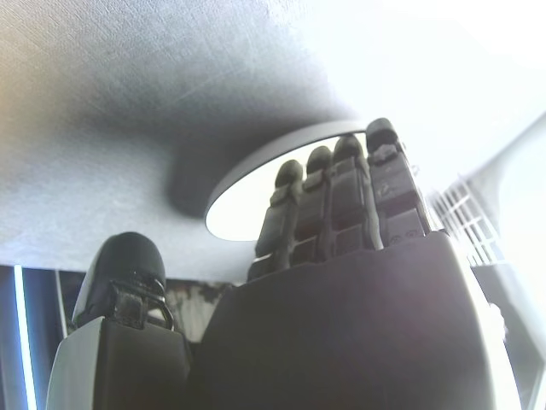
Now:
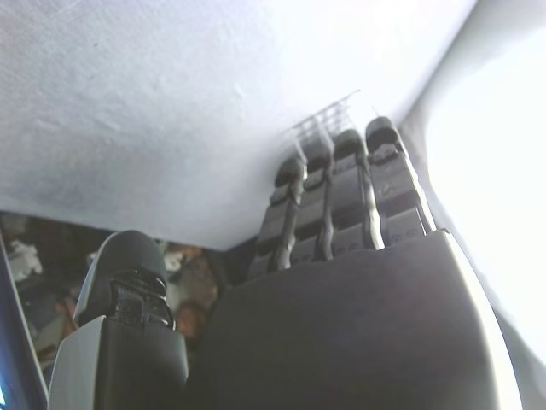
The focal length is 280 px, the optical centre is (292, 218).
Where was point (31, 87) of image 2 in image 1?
[112, 175]
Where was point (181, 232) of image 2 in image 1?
[228, 273]
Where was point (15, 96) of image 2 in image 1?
[94, 183]
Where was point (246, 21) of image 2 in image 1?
[352, 103]
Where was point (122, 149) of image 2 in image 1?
[192, 217]
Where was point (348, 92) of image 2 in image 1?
[432, 154]
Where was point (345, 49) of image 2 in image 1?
[445, 117]
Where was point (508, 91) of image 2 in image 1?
out of view
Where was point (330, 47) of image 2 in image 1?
[430, 118]
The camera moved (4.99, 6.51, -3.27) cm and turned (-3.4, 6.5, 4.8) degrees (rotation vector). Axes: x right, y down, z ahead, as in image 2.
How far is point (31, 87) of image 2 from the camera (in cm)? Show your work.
In image 1: (112, 175)
Lens distortion: too large to triangulate
Depth ≈ 19.2 cm
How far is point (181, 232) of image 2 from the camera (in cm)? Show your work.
In image 1: (228, 273)
Lens distortion: small
With the camera's turn undone = (228, 273) rotated by (3.4, -6.5, -4.8) degrees = (199, 264)
Disparity in y = 264 − 232 = 32 px
Pixels from centre = 264 − 218 = 46 px
Depth = (focal length × move down − pixels from centre × move ahead) ÷ disparity = (280 × 6.51 − 46 × (-3.27)) ÷ 32 = (1822.8 − (-150.42)) ÷ 32 = 1973.22 ÷ 32 = 61.7 cm
